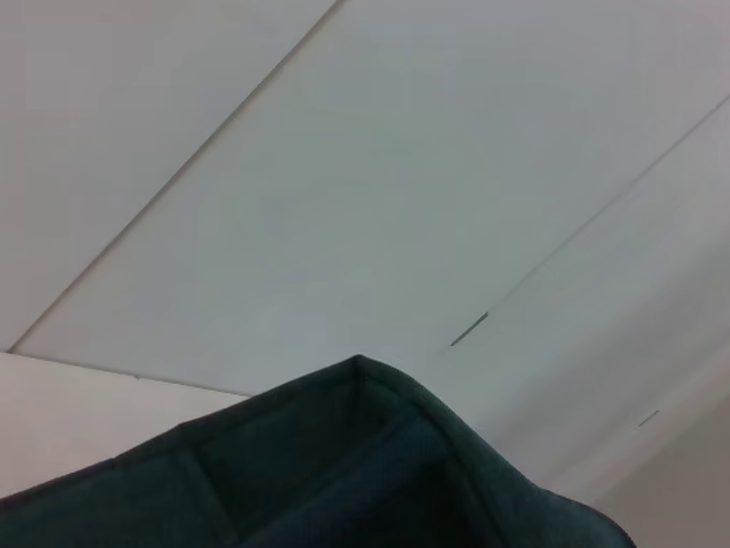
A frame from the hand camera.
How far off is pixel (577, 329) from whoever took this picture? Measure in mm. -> Looks like 838 mm.
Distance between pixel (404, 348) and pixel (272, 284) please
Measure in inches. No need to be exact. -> I'd say 8 in.
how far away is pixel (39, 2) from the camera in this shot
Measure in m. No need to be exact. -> Close to 0.29 m.
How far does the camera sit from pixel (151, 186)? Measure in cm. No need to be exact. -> Maybe 39 cm.
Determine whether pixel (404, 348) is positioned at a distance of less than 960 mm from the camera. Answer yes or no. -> Yes
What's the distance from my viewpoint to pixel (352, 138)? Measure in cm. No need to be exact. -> Approximately 43 cm.
